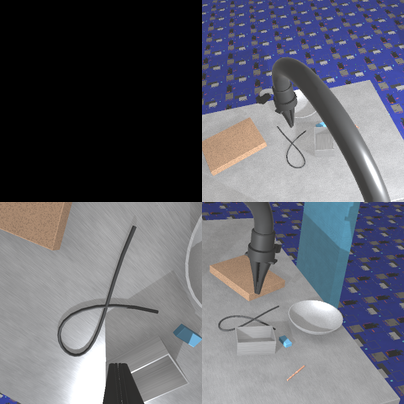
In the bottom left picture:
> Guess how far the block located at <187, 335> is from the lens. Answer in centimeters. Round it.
21 centimeters.
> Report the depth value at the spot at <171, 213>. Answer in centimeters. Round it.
16 centimeters.
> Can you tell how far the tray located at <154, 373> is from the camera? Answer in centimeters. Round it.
24 centimeters.
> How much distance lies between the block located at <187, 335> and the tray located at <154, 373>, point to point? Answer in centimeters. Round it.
9 centimeters.
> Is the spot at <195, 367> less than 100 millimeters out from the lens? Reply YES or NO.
NO.
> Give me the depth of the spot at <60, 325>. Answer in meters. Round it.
0.22 meters.
